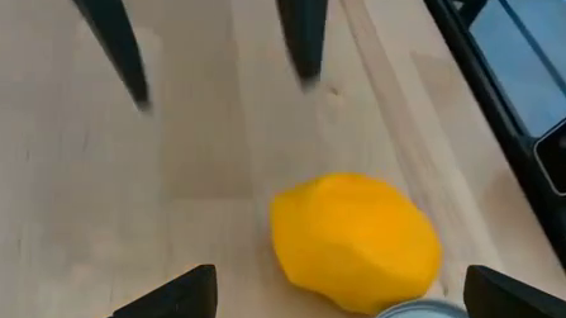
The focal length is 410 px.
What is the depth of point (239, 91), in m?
0.268
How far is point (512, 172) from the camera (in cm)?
30.9
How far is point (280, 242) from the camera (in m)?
0.193
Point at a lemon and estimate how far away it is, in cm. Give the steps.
Location: (355, 238)
Edges: (282, 270), (425, 215)
Size in the image = sqrt((425 - 282)**2 + (270 - 215)**2) = 153 px
Physical size ~ 7.3 cm
Depth = focal length * physical size / size in the image = 410 * 7.3 / 153 = 19.6 cm
